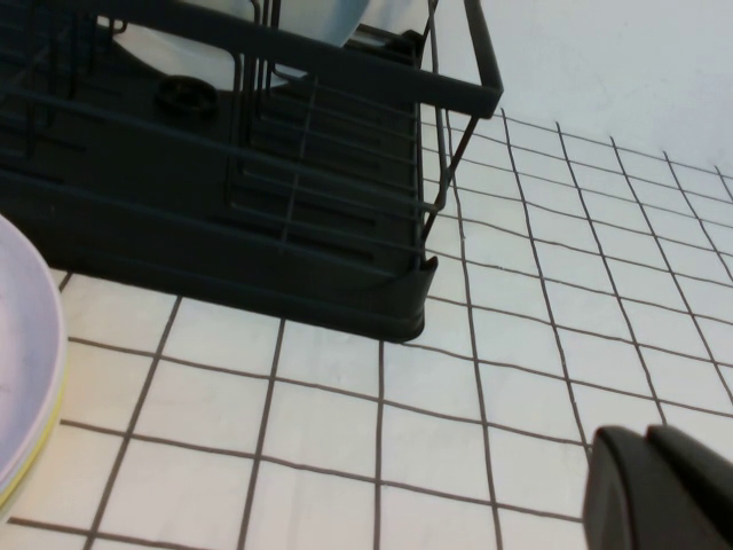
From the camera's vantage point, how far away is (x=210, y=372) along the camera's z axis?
0.285 meters

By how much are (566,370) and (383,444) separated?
0.114m

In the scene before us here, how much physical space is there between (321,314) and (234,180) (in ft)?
0.332

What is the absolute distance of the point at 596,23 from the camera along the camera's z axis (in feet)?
1.694

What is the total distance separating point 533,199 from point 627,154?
0.137 m

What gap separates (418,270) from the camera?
32.2 cm

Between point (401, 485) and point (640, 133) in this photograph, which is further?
point (640, 133)

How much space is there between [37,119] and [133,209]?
3.68 inches

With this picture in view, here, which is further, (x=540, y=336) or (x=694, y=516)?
(x=540, y=336)

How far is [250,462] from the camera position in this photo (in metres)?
0.260

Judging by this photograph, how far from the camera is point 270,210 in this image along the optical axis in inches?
14.25

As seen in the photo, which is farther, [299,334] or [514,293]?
[514,293]

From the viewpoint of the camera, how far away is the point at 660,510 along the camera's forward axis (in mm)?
86

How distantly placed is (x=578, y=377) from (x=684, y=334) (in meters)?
0.092

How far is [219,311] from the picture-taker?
309mm

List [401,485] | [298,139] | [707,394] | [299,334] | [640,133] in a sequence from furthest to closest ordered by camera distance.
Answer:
[640,133] → [298,139] → [707,394] → [299,334] → [401,485]

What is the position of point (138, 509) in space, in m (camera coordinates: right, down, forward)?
(-0.074, 0.077, 0.237)

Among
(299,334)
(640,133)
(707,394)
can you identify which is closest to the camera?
(299,334)

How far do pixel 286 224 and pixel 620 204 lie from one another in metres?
0.259

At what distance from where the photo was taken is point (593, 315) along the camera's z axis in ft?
1.257

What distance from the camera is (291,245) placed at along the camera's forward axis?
1.035 feet

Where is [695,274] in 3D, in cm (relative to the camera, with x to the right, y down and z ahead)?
(21.5, -0.5, 44.4)

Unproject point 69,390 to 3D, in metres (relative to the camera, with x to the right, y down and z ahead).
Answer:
(-0.108, 0.040, 0.263)
